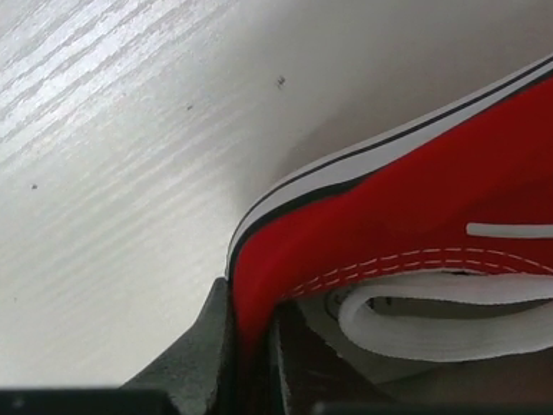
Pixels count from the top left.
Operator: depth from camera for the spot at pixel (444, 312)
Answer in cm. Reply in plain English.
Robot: It's 15 cm away.
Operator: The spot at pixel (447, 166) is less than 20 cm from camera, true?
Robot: Yes
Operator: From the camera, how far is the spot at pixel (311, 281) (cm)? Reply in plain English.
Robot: Maybe 14 cm.
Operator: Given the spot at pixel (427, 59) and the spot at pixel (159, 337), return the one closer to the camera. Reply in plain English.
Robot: That's the spot at pixel (427, 59).
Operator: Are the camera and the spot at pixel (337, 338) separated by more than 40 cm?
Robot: No
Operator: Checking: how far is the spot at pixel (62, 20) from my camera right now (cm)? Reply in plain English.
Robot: Its depth is about 16 cm.
